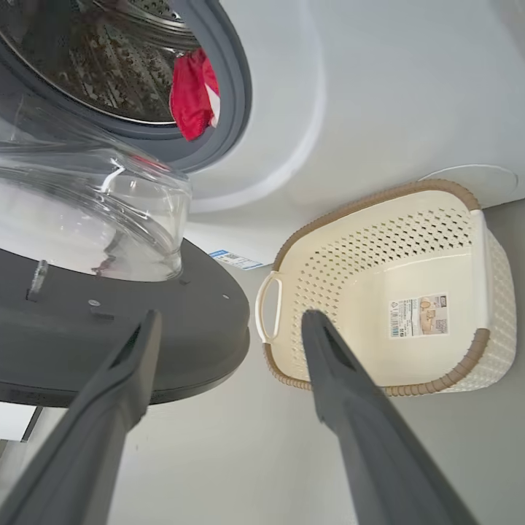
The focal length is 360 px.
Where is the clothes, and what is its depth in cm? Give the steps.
Location: (195, 95)
Edges: (192, 51), (196, 139)
Apparent size = sqrt((196 - 192)^2 + (139 - 51)^2) = 88 px
Actual size: about 10.9 cm
Distance = focal length * actual size / apparent size = 360 * 10.9 / 88 = 44.6 cm
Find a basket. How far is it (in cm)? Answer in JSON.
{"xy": [494, 305], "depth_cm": 27.7}
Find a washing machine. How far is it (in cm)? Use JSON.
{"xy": [410, 109], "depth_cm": 29.7}
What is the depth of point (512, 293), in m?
0.358
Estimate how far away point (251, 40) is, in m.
0.284
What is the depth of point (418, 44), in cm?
24.1
